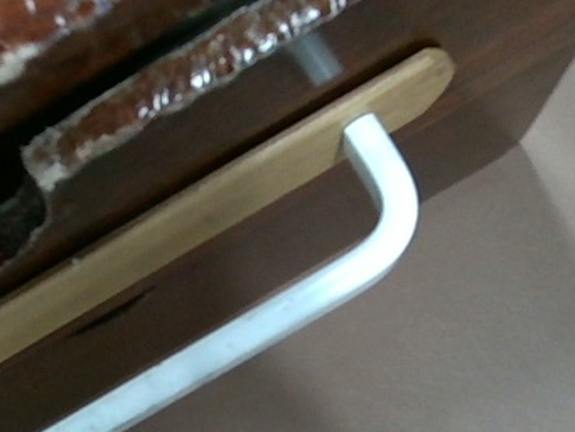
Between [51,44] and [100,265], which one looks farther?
[100,265]

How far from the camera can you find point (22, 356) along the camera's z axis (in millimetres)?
177

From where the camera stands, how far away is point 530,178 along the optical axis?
29.6cm

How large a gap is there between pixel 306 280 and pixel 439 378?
163mm

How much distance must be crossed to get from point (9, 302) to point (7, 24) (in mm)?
59

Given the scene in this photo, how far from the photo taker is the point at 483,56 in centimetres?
16.8

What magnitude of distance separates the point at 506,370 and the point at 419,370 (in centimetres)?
3.6

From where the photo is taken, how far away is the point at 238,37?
10.6 centimetres

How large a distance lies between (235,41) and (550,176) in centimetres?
22.7

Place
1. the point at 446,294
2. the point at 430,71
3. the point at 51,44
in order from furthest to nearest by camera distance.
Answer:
the point at 446,294
the point at 430,71
the point at 51,44

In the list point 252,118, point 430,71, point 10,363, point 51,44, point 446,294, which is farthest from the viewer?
point 446,294

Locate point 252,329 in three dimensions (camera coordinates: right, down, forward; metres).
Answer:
(-0.007, 0.023, 0.129)

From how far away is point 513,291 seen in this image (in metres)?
0.28

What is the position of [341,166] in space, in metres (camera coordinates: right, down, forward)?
(0.015, -0.013, 0.184)

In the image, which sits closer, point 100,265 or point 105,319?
point 100,265

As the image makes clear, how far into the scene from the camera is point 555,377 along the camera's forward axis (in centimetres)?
27.0

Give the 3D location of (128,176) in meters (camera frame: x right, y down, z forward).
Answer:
(-0.028, -0.007, 0.117)

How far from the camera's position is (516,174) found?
0.30 metres

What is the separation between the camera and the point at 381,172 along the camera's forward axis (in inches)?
5.40

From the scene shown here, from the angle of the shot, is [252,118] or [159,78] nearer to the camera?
[159,78]

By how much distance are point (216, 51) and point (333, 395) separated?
20.0 cm

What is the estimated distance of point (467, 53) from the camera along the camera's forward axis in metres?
0.16
